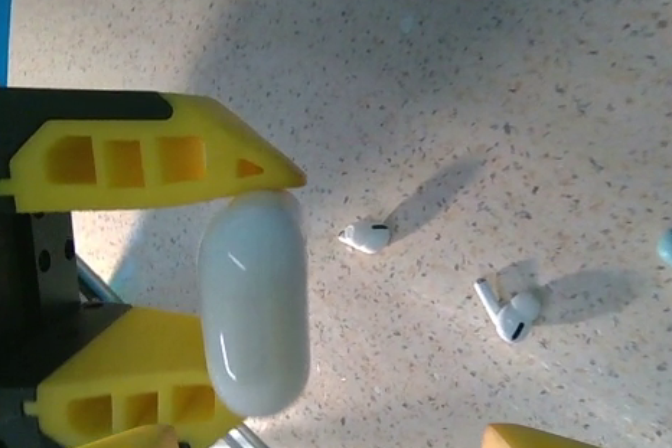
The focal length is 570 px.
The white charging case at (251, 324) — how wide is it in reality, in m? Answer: 0.022
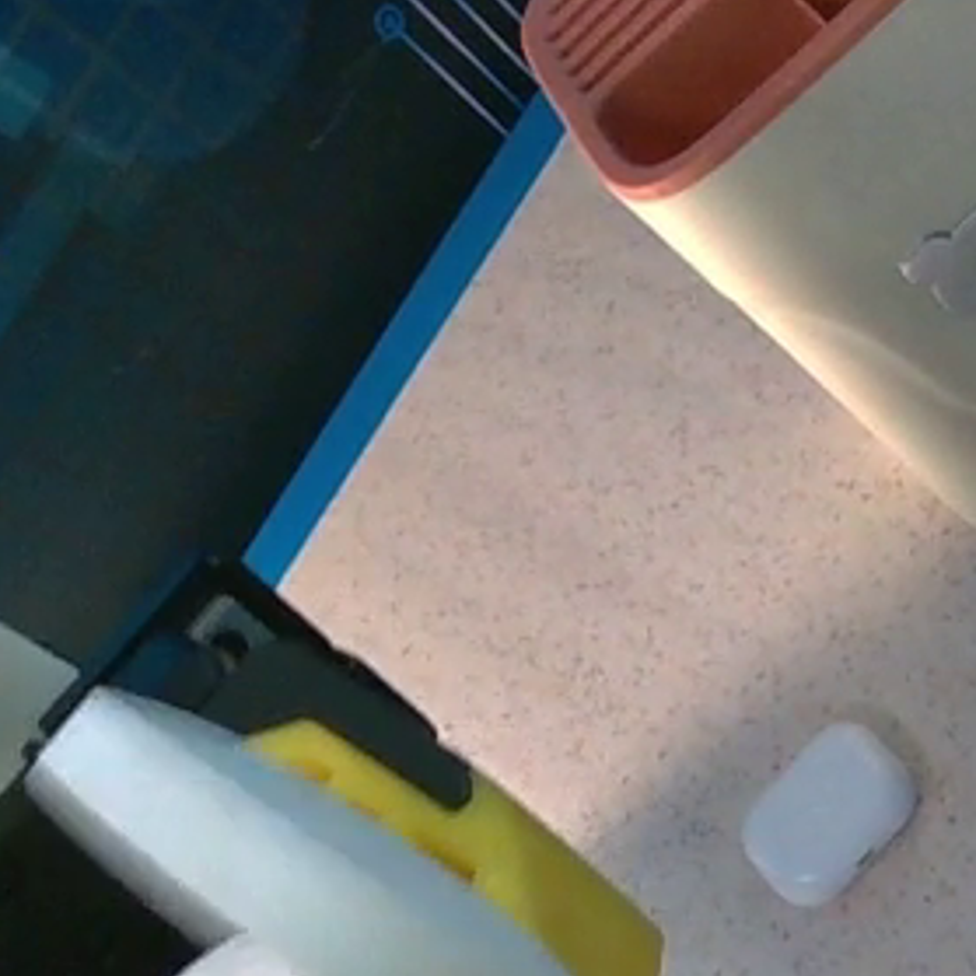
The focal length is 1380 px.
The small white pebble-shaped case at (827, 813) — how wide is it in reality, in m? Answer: 0.060
